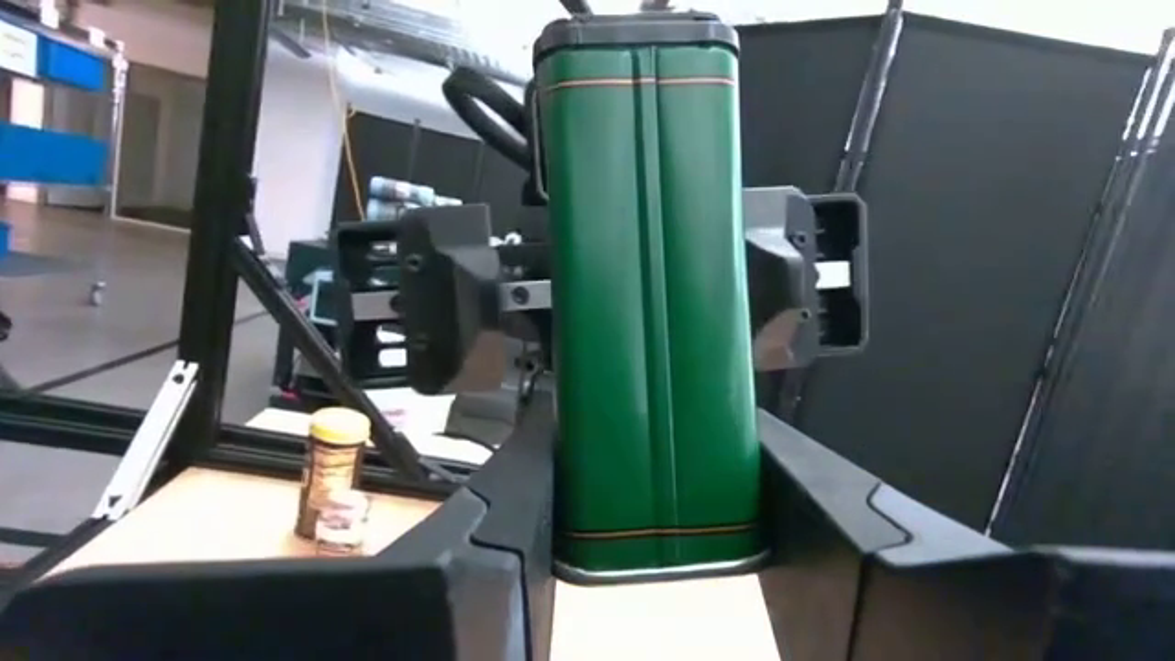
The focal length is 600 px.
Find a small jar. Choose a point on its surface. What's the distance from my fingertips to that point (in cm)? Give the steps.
Where the fingertips would meet: at (648, 434), depth: about 10.9 cm
Small jar: at (340, 531), depth: about 47.9 cm
Ahead = object depth - fingertip depth = 47.9 - 10.9 = 37.0 cm
Right of the fingertips: about -21.3 cm
Down from the fingertips: about 14.2 cm
Straight-line distance = sqrt(ahead^2 + right^2 + down^2) = sqrt(37.0^2 + (-21.3)^2 + 14.2^2) = 45.0 cm
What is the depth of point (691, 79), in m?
0.087
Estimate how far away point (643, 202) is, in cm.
8.6
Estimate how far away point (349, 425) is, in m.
0.511
